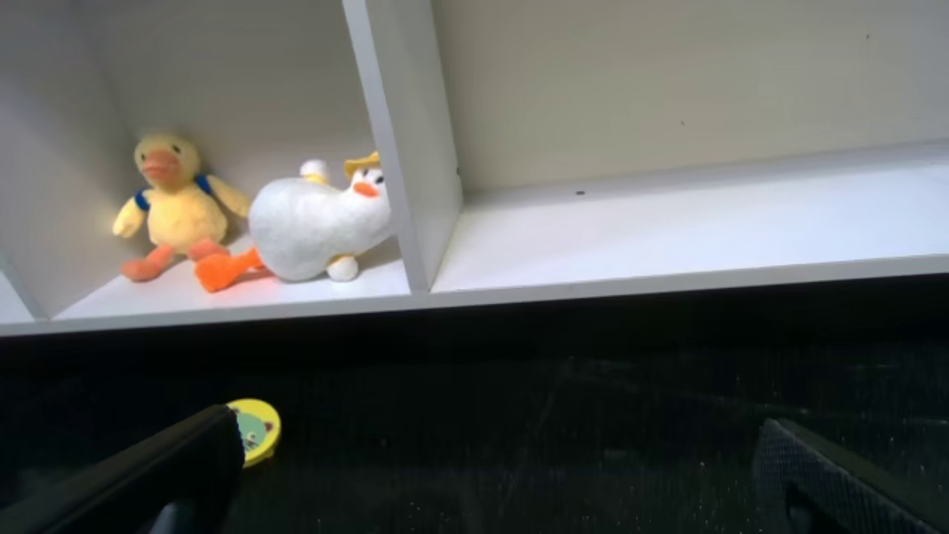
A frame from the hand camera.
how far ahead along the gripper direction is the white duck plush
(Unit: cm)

24.3

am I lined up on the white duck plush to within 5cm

no

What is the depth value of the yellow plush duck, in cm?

42.6

